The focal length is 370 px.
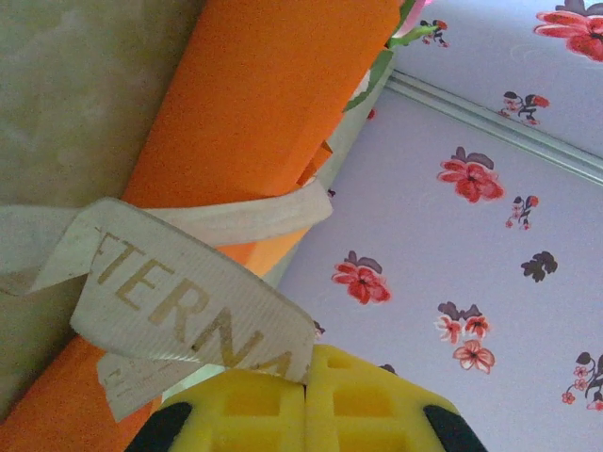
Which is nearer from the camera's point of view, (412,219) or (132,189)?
(132,189)

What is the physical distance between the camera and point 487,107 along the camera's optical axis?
0.634 metres

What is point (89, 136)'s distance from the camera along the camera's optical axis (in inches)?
6.14

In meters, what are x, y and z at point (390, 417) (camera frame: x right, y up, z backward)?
(0.015, -0.032, -0.061)

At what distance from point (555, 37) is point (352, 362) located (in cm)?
47.4

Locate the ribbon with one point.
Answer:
(188,301)

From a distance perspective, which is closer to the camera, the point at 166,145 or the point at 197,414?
the point at 197,414

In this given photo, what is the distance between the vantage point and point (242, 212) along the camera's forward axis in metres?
0.160

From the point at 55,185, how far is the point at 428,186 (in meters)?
0.636

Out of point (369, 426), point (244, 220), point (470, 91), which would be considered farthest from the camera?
point (470, 91)

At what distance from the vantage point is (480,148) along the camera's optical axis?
66.5 centimetres

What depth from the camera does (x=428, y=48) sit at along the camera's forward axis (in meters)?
0.546

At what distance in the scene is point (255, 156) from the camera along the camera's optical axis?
157 mm

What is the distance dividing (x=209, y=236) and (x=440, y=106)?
2.055 ft

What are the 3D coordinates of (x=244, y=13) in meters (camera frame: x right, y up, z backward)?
(-0.022, 0.081, -0.141)

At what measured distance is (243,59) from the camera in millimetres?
145

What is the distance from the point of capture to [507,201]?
25.92 inches

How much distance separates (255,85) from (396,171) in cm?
59.1
